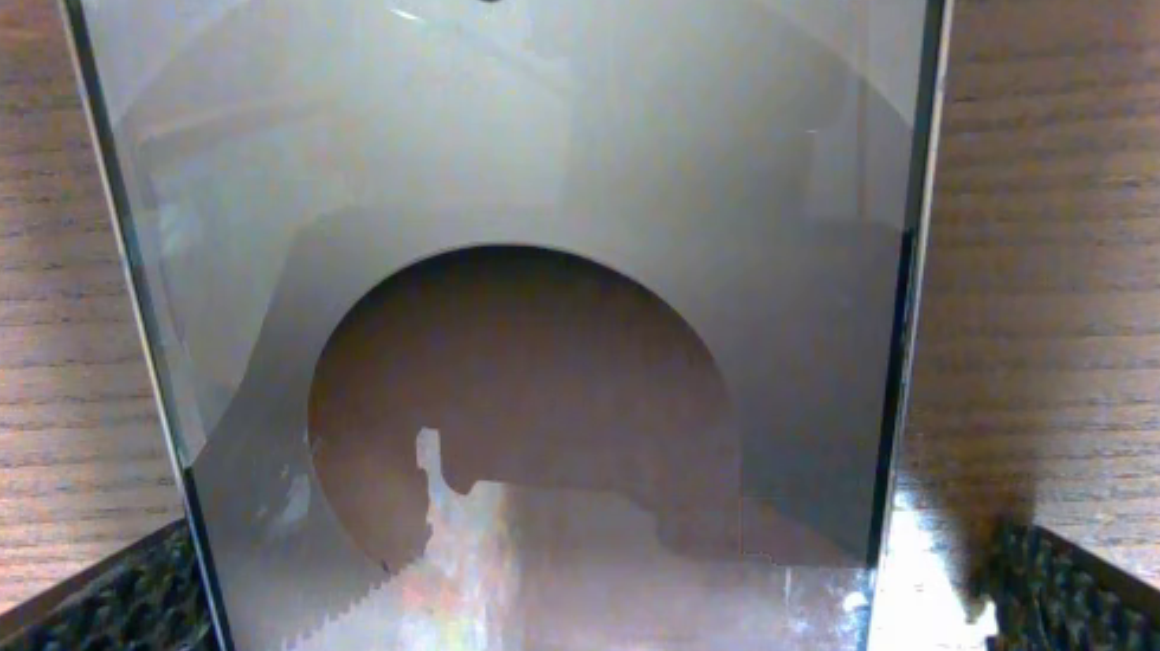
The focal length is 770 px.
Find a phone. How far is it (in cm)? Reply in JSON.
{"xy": [517, 150], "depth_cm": 7.7}
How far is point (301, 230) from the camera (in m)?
0.080
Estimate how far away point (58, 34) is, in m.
0.076
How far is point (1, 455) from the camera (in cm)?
9.3
